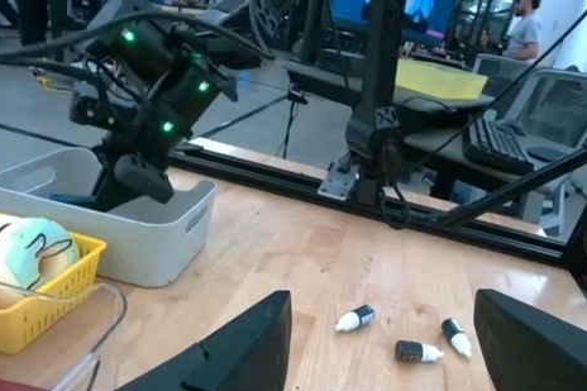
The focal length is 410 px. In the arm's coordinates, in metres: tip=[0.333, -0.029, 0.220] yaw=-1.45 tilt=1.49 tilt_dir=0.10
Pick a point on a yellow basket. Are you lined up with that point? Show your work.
Yellow basket: at (1, 329)
Spot straight below the gripper: below the image
Offset right in the image ≈ -0.235 m
Offset up in the image ≈ 0.157 m
Image right, in the arm's axes = (cos(yaw), sin(yaw)) = (cos(-1.45), sin(-1.45)) = (0.121, -0.993)
Image up, in the arm's axes = (-sin(yaw), cos(yaw)) = (0.993, 0.121)
Move = offset right × image right + offset up × image up = -0.235 × (0.121, -0.993) + 0.157 × (0.993, 0.121) = (0.127, 0.252) m
Goal = tip + move = (0.333, -0.029) + (0.127, 0.252) = (0.460, 0.223) m
Length of the move = √(0.127² + 0.252²) = 0.282 m
Lined up (within 0.02 m)? 0.282 ≥ 0.02, so no
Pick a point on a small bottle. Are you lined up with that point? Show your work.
Small bottle: at (358, 316)
Spot straight below the gripper: below the image
Offset right in the image ≈ 0.051 m
Offset up in the image ≈ 0.275 m
Image right, in the arm's axes = (cos(yaw), sin(yaw)) = (cos(-1.45), sin(-1.45)) = (0.121, -0.993)
Image up, in the arm's axes = (-sin(yaw), cos(yaw)) = (0.993, 0.121)
Move = offset right × image right + offset up × image up = 0.051 × (0.121, -0.993) + 0.275 × (0.993, 0.121) = (0.279, -0.017) m
Goal = tip + move = (0.333, -0.029) + (0.279, -0.017) = (0.612, -0.046) m
Length of the move = √(0.279² + (-0.017)²) = 0.280 m
Lined up (within 0.02 m)? 0.280 ≥ 0.02, so no
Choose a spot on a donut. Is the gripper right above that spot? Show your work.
Donut: at (32, 253)
Spot straight below the gripper: below the image
Offset right in the image ≈ -0.235 m
Offset up in the image ≈ 0.197 m
Image right, in the arm's axes = (cos(yaw), sin(yaw)) = (cos(-1.45), sin(-1.45)) = (0.121, -0.993)
Image up, in the arm's axes = (-sin(yaw), cos(yaw)) = (0.993, 0.121)
Move = offset right × image right + offset up × image up = -0.235 × (0.121, -0.993) + 0.197 × (0.993, 0.121) = (0.167, 0.257) m
Goal = tip + move = (0.333, -0.029) + (0.167, 0.257) = (0.500, 0.228) m
Length of the move = √(0.167² + 0.257²) = 0.306 m
Lined up (within 0.02 m)? 0.306 ≥ 0.02, so no
